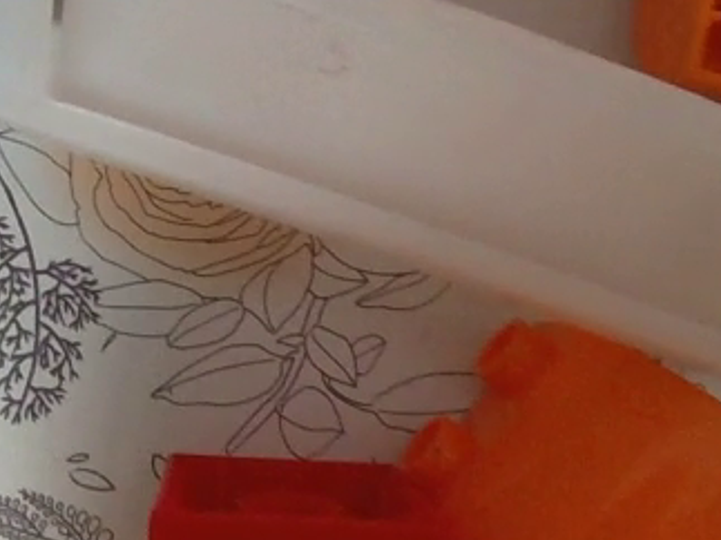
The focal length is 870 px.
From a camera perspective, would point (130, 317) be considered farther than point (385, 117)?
Yes

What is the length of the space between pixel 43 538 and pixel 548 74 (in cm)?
8.7

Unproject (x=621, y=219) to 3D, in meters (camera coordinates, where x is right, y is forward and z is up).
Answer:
(0.024, 0.086, 0.005)

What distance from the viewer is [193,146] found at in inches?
3.28

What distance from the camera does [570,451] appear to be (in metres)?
0.10

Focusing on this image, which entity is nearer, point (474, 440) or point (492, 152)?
point (492, 152)

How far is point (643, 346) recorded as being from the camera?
0.318ft

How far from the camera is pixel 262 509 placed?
0.275ft

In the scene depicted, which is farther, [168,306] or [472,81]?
[168,306]

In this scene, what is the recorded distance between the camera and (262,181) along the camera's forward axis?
85 mm

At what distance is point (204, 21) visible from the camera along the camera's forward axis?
76mm

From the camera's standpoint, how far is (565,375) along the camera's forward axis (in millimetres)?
102

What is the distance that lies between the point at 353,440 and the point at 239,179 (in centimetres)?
4.9

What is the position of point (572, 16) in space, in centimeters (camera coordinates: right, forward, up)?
(2.8, 12.4, 3.4)

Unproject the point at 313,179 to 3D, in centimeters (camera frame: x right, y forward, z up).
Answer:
(-0.5, 8.5, 0.9)

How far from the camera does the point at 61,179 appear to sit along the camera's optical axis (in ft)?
0.38

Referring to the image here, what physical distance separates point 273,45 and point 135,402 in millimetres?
58

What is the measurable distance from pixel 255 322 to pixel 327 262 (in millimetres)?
13

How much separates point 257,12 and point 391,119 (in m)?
0.01

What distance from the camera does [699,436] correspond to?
97 millimetres
